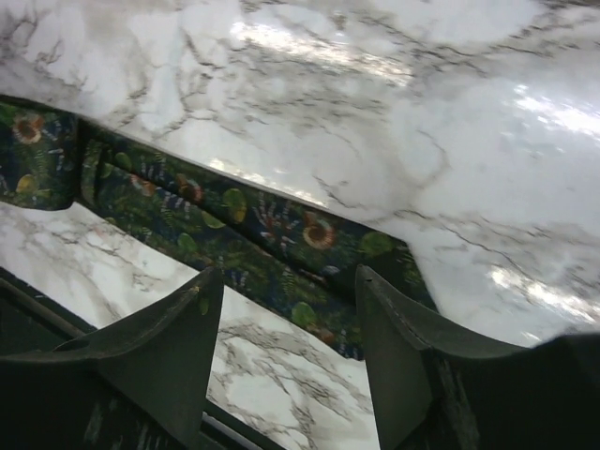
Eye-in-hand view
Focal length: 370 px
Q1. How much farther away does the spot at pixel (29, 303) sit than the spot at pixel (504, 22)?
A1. 18.8 centimetres

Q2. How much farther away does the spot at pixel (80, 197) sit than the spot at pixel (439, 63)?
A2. 9.5 centimetres

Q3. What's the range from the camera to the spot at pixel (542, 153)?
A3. 16.4 centimetres

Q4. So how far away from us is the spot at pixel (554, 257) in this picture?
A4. 17.2 centimetres

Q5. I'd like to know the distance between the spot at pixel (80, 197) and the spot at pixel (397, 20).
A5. 23.9 centimetres

